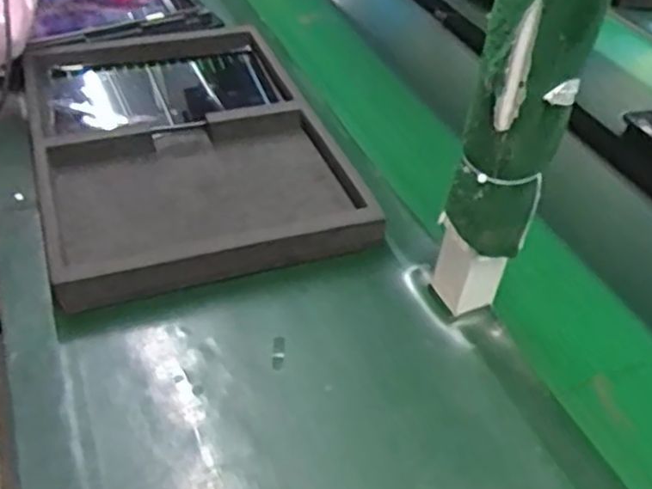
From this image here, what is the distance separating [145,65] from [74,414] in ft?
1.651

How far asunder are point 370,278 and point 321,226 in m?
0.066

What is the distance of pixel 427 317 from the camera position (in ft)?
1.927

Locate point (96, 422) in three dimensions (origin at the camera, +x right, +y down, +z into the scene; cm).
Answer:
(-16.6, 12.9, 49.6)

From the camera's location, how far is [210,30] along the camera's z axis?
2.986ft

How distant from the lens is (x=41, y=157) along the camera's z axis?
69.4cm

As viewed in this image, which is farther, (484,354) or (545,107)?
(484,354)

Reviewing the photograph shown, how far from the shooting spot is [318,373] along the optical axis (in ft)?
1.778

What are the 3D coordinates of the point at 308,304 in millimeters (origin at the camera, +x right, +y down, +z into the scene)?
(-15, 53, 597)

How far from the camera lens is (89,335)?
57.5 centimetres

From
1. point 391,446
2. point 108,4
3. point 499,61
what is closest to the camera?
point 499,61

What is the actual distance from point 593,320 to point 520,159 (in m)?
0.237

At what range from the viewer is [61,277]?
55.1 cm

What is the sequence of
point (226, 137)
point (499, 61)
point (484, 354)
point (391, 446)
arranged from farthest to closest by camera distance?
point (226, 137)
point (484, 354)
point (391, 446)
point (499, 61)

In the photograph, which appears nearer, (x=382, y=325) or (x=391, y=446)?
(x=391, y=446)

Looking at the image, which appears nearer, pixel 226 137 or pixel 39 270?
pixel 39 270

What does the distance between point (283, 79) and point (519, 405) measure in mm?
519

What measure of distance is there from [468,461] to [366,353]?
4.73 inches

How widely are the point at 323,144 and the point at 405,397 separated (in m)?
0.323

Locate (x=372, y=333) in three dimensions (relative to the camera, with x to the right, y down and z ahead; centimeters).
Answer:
(4.0, 7.5, 57.5)

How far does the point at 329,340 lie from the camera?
0.568 meters

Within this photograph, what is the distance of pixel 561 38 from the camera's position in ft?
1.361

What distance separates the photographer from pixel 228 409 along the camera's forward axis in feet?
1.685
